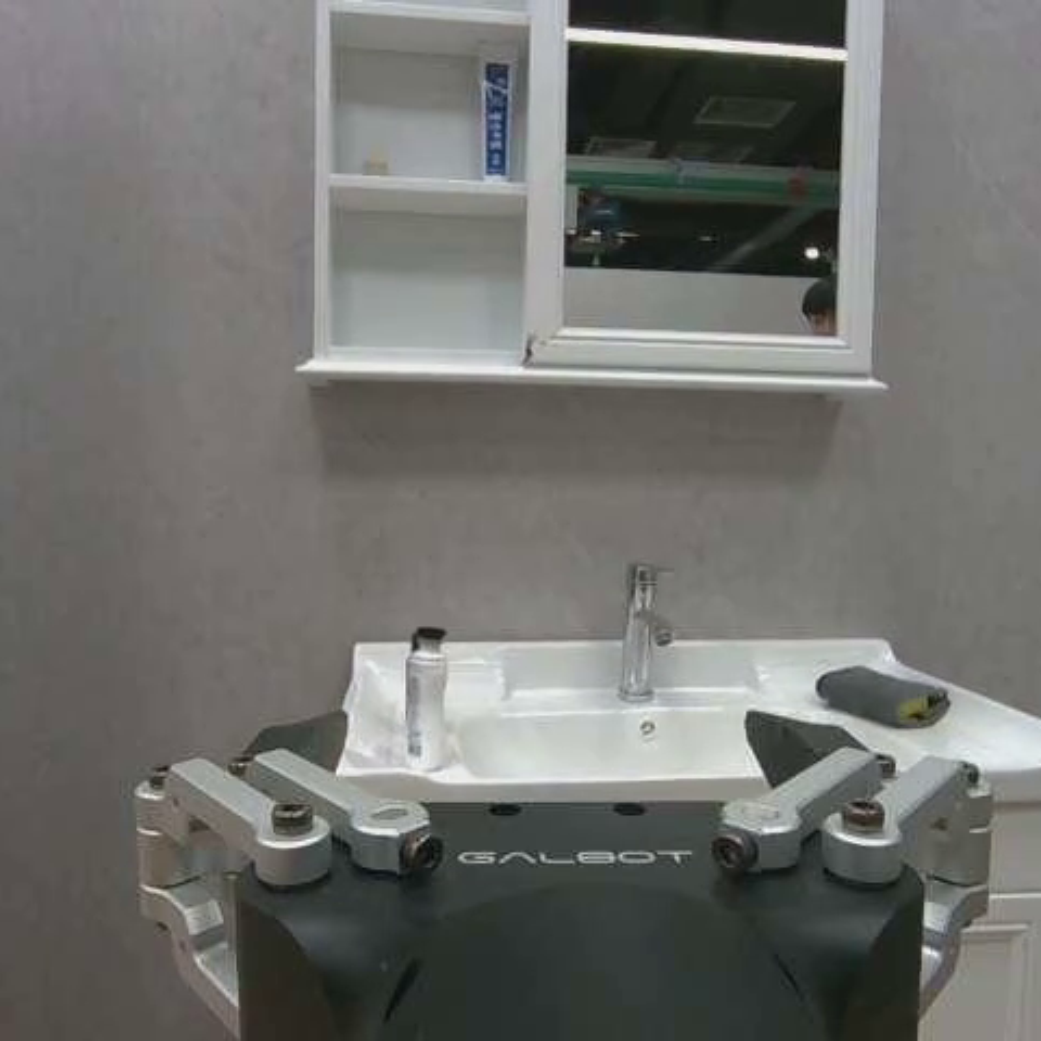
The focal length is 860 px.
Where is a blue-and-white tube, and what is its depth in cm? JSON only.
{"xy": [493, 118], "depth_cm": 117.1}
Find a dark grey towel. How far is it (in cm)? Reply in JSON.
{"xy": [881, 697], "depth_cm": 110.6}
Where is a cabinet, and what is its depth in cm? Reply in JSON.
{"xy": [428, 283], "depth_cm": 122.2}
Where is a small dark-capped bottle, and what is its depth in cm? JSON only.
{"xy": [428, 701], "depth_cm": 90.2}
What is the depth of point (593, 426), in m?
1.261
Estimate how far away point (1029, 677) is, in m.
1.358
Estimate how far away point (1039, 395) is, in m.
1.327
